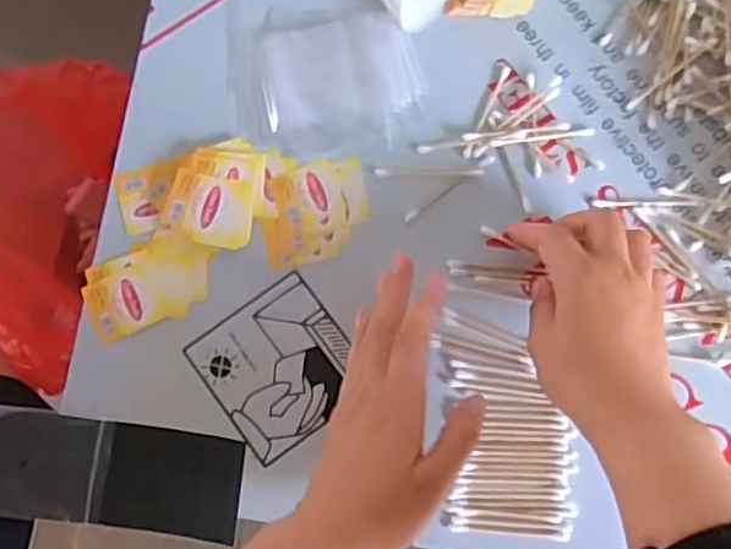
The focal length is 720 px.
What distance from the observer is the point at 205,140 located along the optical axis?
49.1 centimetres

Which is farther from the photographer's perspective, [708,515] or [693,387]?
[693,387]

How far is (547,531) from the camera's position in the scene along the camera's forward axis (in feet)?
1.40

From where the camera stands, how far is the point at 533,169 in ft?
1.58

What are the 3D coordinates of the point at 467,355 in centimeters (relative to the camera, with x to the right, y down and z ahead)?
(6.4, 5.2, 45.1)

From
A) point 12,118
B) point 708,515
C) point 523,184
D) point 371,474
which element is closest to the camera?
point 708,515

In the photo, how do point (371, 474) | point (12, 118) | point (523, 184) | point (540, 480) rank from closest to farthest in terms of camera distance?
point (371, 474)
point (540, 480)
point (523, 184)
point (12, 118)

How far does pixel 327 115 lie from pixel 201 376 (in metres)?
0.20

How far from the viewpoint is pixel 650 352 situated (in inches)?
14.42

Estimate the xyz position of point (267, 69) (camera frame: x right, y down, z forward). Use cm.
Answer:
(-6.8, -14.0, 50.0)

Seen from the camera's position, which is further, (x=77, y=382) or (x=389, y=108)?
(x=389, y=108)

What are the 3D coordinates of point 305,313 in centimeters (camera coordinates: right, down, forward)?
(-3.9, 2.5, 46.0)

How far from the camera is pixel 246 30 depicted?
1.691 ft

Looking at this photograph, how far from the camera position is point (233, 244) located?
456 millimetres

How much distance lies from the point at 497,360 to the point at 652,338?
0.335 ft

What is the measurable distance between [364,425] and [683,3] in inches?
14.25

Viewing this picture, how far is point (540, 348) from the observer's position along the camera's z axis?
0.39 meters

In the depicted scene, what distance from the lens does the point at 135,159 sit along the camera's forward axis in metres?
0.49

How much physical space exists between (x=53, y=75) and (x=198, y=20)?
1.066 ft

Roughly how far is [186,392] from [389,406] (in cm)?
13.9

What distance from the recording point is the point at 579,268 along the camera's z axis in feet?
1.28

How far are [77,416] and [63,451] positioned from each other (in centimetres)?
2.3
